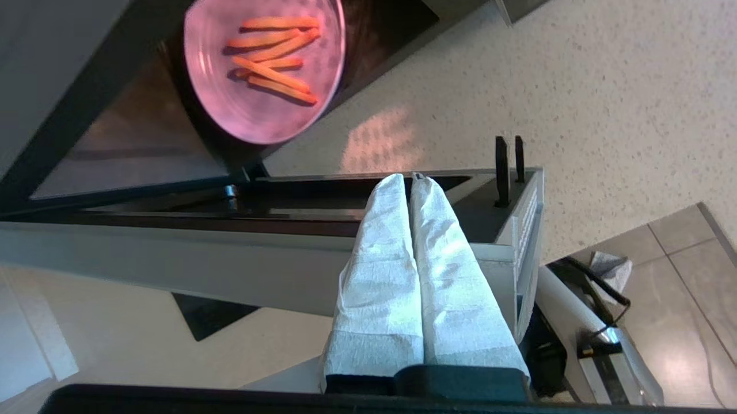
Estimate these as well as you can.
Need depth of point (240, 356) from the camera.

600 millimetres

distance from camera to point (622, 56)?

314 millimetres

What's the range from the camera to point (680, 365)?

1082 millimetres

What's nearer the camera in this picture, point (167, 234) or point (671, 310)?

point (167, 234)

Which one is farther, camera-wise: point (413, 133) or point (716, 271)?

point (716, 271)

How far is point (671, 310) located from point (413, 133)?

1119 millimetres

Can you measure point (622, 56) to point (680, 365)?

1192 millimetres

